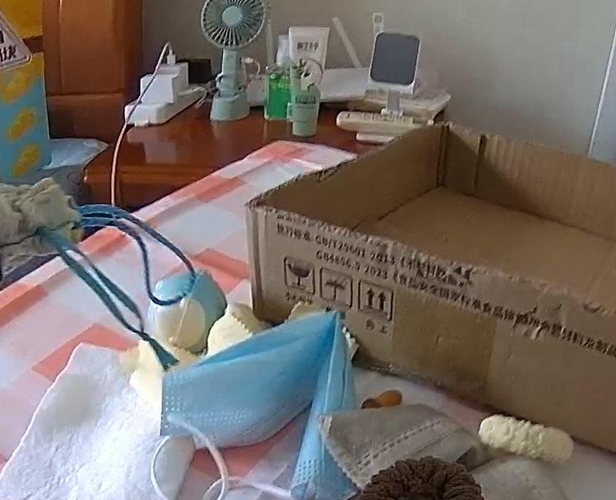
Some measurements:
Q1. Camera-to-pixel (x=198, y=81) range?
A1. 106.0 cm

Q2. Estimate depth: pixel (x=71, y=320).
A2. 40.3 cm

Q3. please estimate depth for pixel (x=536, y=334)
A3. 27.6 cm

